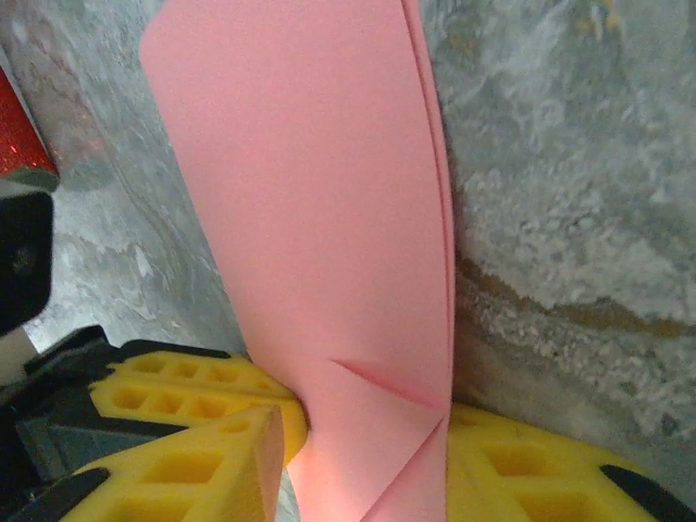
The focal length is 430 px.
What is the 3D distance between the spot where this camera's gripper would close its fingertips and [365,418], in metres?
0.02

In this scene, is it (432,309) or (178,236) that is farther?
(178,236)

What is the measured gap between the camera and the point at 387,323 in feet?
0.32

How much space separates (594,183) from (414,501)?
91mm

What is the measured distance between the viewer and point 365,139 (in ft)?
0.28

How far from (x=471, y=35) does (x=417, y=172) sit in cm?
2.4

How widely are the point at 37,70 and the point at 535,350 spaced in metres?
0.32

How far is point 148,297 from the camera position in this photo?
9.12 inches

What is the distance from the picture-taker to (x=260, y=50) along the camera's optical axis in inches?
3.94

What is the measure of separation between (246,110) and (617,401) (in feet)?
0.34

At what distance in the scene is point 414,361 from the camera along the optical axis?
9.4cm

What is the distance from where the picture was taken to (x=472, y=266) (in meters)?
0.08

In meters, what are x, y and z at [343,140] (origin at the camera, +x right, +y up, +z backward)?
(-0.001, 0.026, -0.090)

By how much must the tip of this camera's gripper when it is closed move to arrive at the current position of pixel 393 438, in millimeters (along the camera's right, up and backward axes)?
(10, -10, -14)

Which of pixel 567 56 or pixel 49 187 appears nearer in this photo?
pixel 567 56

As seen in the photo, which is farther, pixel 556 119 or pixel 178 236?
pixel 178 236

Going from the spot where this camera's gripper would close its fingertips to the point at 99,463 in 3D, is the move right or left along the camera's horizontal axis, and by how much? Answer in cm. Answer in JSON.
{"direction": "left", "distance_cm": 4.1}

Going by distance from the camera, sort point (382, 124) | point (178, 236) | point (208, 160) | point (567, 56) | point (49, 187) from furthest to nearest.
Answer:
point (49, 187) → point (178, 236) → point (208, 160) → point (382, 124) → point (567, 56)

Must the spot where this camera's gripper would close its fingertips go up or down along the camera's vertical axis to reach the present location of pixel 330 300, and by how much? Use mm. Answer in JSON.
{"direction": "up", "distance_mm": 25}

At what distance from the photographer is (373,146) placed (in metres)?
0.08

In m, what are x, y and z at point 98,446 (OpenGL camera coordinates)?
(-0.066, -0.049, -0.111)

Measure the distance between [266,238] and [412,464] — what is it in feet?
0.24

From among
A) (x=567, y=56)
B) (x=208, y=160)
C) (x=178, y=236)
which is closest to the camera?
(x=567, y=56)

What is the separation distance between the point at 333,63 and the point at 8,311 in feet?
0.39

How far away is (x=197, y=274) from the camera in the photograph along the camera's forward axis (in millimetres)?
171

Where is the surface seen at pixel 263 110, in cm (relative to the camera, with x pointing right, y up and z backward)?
(-2.1, 3.8, -10.6)

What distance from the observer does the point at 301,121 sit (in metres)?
0.10
